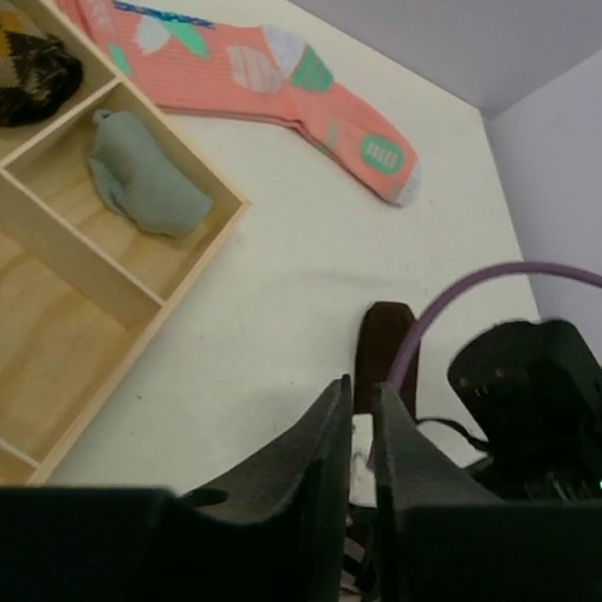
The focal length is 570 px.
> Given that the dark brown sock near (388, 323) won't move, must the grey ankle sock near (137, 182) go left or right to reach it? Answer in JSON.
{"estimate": "right"}
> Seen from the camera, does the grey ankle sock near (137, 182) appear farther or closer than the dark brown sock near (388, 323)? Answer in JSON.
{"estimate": "closer"}
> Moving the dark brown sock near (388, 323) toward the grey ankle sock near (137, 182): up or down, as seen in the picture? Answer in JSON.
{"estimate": "up"}
